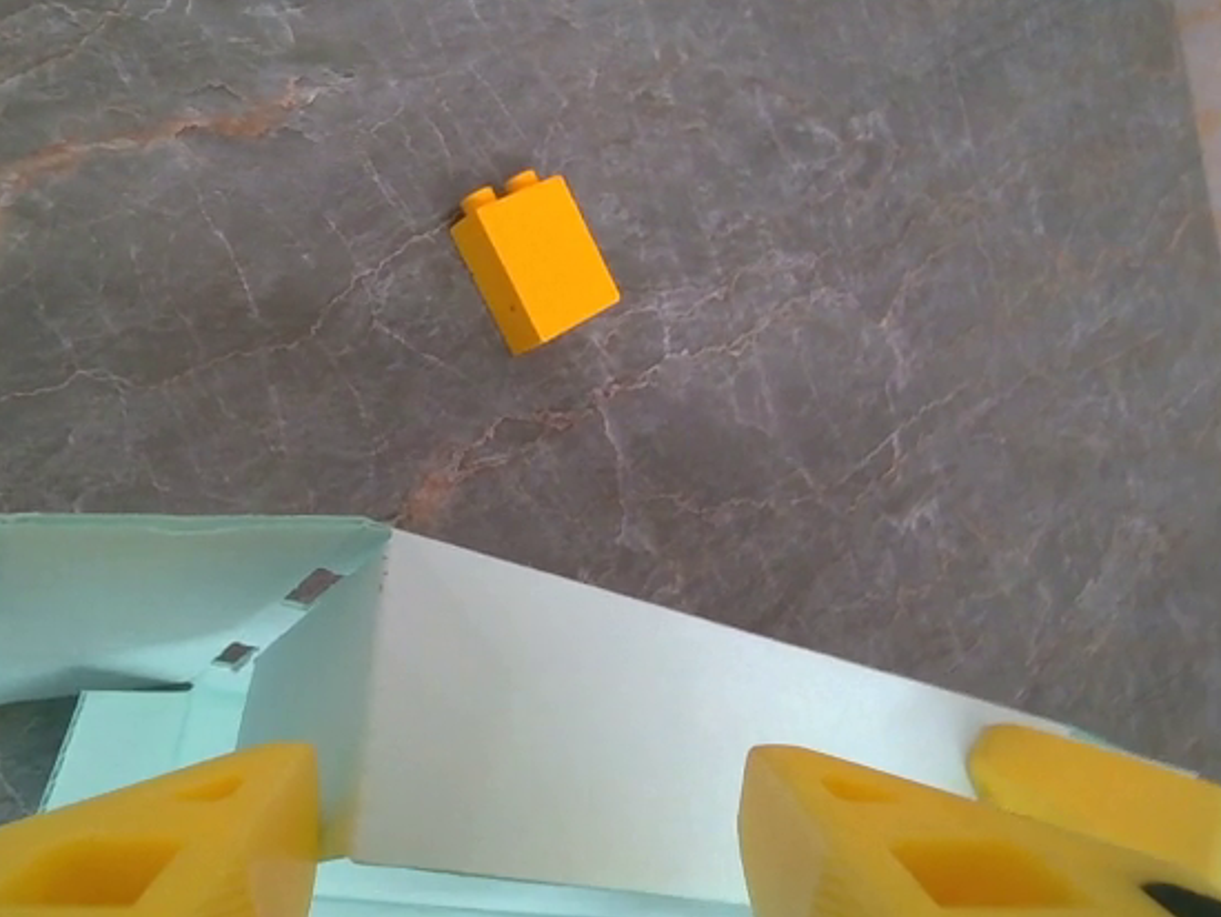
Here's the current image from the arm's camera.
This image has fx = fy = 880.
Q: Edge to edge, how wide is the small orange brick at (536, 260)? Measure in cm. Round it.
A: The span of the small orange brick at (536, 260) from edge to edge is 4 centimetres.
Q: I want to know how far the small orange brick at (536, 260) is from the camera. Measure in cm. Round it.
A: The small orange brick at (536, 260) lies at roughly 23 centimetres from the camera.
